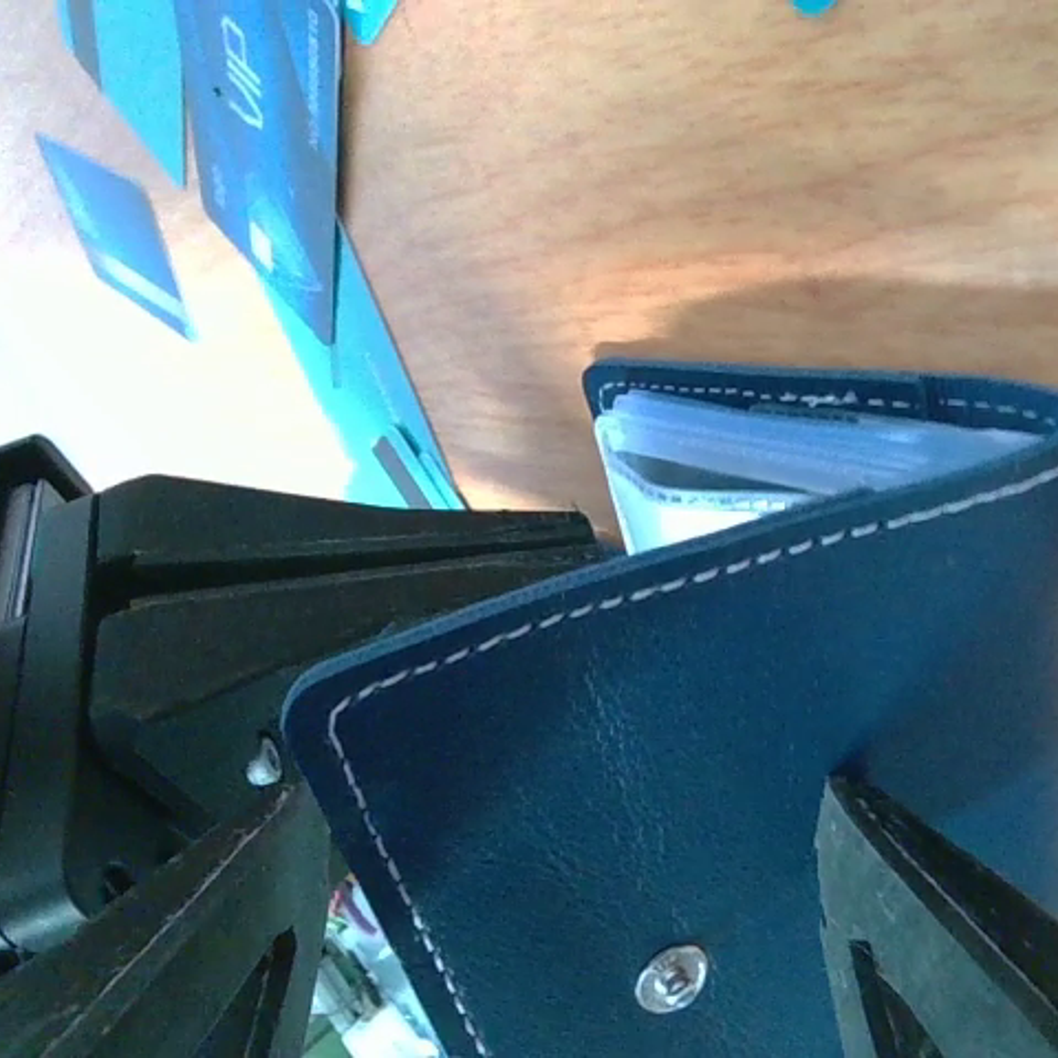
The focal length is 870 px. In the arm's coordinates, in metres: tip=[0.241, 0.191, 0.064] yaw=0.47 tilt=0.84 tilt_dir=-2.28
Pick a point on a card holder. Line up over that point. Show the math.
Card holder: at (569, 772)
Going straight down, the gripper lands at: (572, 830)
Gap right in the image ~ 0.002 m
Gap up in the image ~ 0.017 m
Image right, in the arm's axes = (cos(yaw), sin(yaw)) = (cos(0.47), sin(0.47)) = (0.892, 0.453)
Image up, in the arm's axes = (-sin(yaw), cos(yaw)) = (-0.453, 0.892)
Move = gap right * image right + gap up * image up = 0.002 * (0.892, 0.453) + 0.017 * (-0.453, 0.892) = (-0.006, 0.016) m
Goal = tip + move = (0.241, 0.191) + (-0.006, 0.016) = (0.235, 0.207) m
Distance to move = sqrt((-0.006)**2 + 0.016**2) = 0.017 m
Lined up before the move (within 0.02 m)? 0.017 < 0.02, so yes
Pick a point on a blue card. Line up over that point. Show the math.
Blue card: at (256, 56)
Going straight down, the gripper lands at: (572, 830)
Gap right in the image ~ -0.137 m
Gap up in the image ~ 0.045 m
Image right, in the arm's axes = (cos(yaw), sin(yaw)) = (cos(0.47), sin(0.47)) = (0.892, 0.453)
Image up, in the arm's axes = (-sin(yaw), cos(yaw)) = (-0.453, 0.892)
Move = gap right * image right + gap up * image up = -0.137 * (0.892, 0.453) + 0.045 * (-0.453, 0.892) = (-0.143, -0.022) m
Goal = tip + move = (0.241, 0.191) + (-0.143, -0.022) = (0.098, 0.169) m
Distance to move = sqrt((-0.143)**2 + (-0.022)**2) = 0.145 m
Lined up before the move (within 0.02 m)? 0.145 >= 0.02, so no
